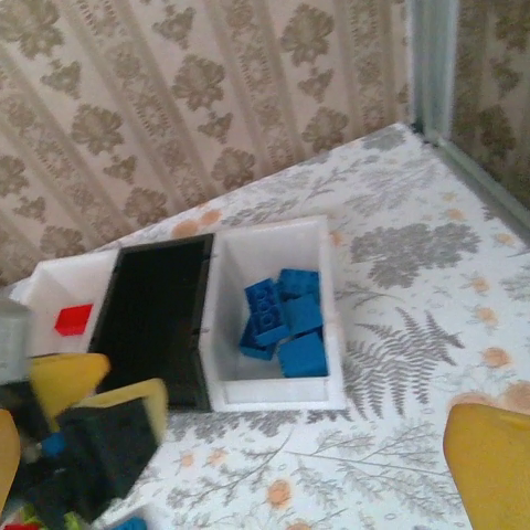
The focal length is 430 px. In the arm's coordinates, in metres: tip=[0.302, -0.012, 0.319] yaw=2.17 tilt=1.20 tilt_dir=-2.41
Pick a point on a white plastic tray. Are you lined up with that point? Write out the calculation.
White plastic tray: at (251, 254)
Going straight down, the gripper lands: below the image
Gap right in the image ~ -0.057 m
Gap up in the image ~ 0.293 m
Image right, in the arm's axes = (cos(yaw), sin(yaw)) = (cos(2.17), sin(2.17)) = (-0.564, 0.826)
Image up, in the arm's axes = (-sin(yaw), cos(yaw)) = (-0.826, -0.564)
Move = gap right * image right + gap up * image up = -0.057 * (-0.564, 0.826) + 0.293 * (-0.826, -0.564) = (-0.210, -0.212) m
New position = tip + move = (0.302, -0.012) + (-0.210, -0.212) = (0.092, -0.224) m
Length of the move = sqrt((-0.210)**2 + (-0.212)**2) = 0.298 m
Lined up (within 0.02 m)? 0.298 >= 0.02, so no
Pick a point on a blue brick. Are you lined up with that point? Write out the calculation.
Blue brick: at (271, 328)
Going straight down, the gripper lands: below the image
Gap right in the image ~ -0.044 m
Gap up in the image ~ 0.197 m
Image right, in the arm's axes = (cos(yaw), sin(yaw)) = (cos(2.17), sin(2.17)) = (-0.564, 0.826)
Image up, in the arm's axes = (-sin(yaw), cos(yaw)) = (-0.826, -0.564)
Move = gap right * image right + gap up * image up = -0.044 * (-0.564, 0.826) + 0.197 * (-0.826, -0.564) = (-0.138, -0.147) m
New position = tip + move = (0.302, -0.012) + (-0.138, -0.147) = (0.164, -0.159) m
Length of the move = sqrt((-0.138)**2 + (-0.147)**2) = 0.202 m
Lined up (within 0.02 m)? 0.202 >= 0.02, so no
